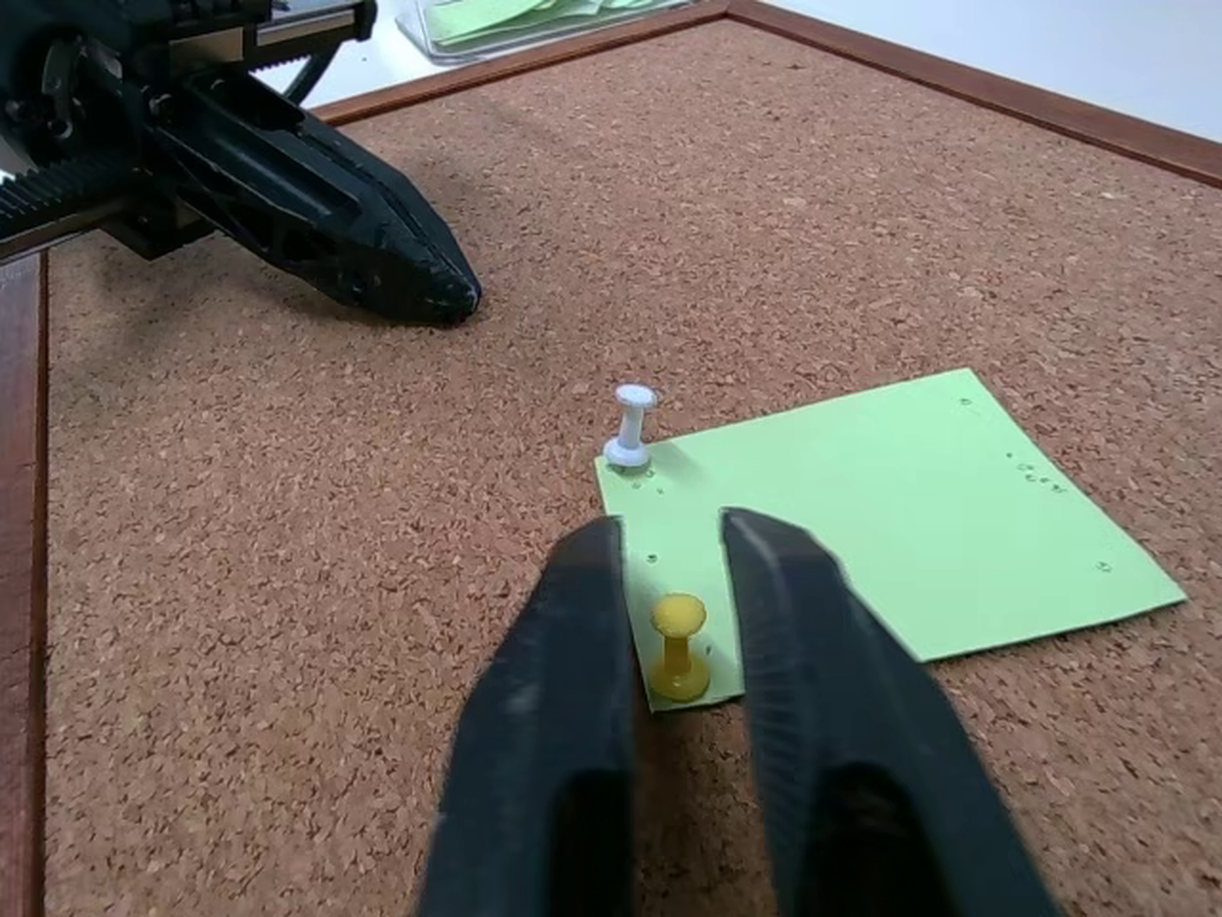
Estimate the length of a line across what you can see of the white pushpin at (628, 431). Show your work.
Real size ≈ 1.4 cm
Edge pixels: (624, 467), (635, 384)
Size in the image = √((635 − 624)² + (467 − 384)²) = 84 px
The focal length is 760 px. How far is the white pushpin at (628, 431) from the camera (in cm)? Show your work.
Depth = focal length × real size / size in the image = 760 × 1.4 / 84 = 12.7 cm
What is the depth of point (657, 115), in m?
0.239
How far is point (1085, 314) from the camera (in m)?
0.149
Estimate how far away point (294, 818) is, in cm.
9.3
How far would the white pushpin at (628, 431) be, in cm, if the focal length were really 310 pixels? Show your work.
Depth = focal length × real size / size in the image = 310 × 1.4 / 84 = 5.2 cm
